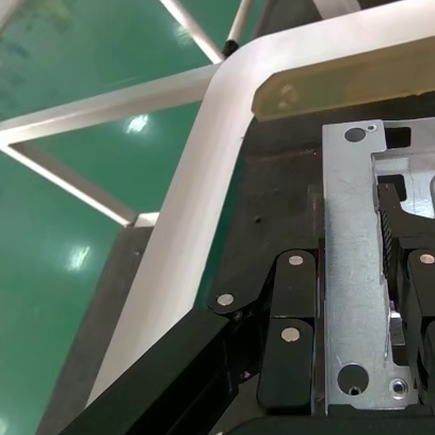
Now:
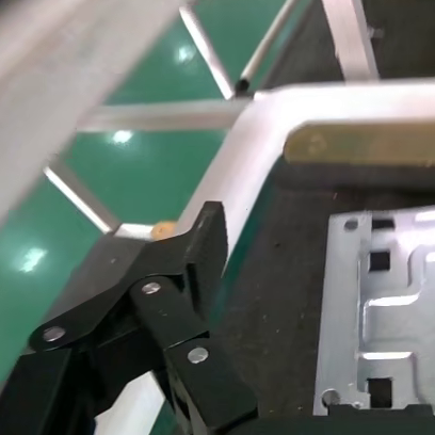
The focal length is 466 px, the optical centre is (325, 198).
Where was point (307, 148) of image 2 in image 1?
[278, 103]
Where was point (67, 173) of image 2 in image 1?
[68, 172]
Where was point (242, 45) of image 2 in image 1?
[226, 4]
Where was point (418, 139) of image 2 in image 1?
[402, 66]
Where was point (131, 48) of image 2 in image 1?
out of view
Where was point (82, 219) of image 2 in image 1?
[97, 216]
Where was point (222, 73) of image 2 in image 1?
[204, 37]
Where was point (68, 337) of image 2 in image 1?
on the gripper
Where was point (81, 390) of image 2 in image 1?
on the gripper
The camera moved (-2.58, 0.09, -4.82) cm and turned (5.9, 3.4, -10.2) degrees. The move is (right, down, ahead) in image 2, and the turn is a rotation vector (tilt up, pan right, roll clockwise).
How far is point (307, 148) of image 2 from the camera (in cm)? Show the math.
Match in image 1: (278, 103)
Lens distortion: small
Corrected for the turn = (278, 103) rotated by (-5.9, -3.4, 10.2) degrees = (264, 142)
Shift in x = 264 - 307 = -43 px
Pixels from centre = 264 - 325 = -61 px
Depth = (focal length · move right - pixels from centre · move ahead) / shift = (466 · (-2.58) - (-61) · (-4.82)) / (-43) = (-1202.28 - 294.02) / (-43) = -1496.3 / (-43) = 34.8 cm
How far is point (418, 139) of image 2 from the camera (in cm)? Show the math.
Match in image 1: (402, 66)
Lens distortion: small
Corrected for the turn = (402, 66) rotated by (-5.9, -3.4, 10.2) degrees = (390, 130)
Shift in x = 390 - 418 = -28 px
Pixels from centre = 390 - 325 = 65 px
Depth = (focal length · move right - pixels from centre · move ahead) / shift = (466 · (-2.58) - 65 · (-4.82)) / (-28) = (-1202.28 - (-313.3)) / (-28) = -888.98 / (-28) = 31.7 cm
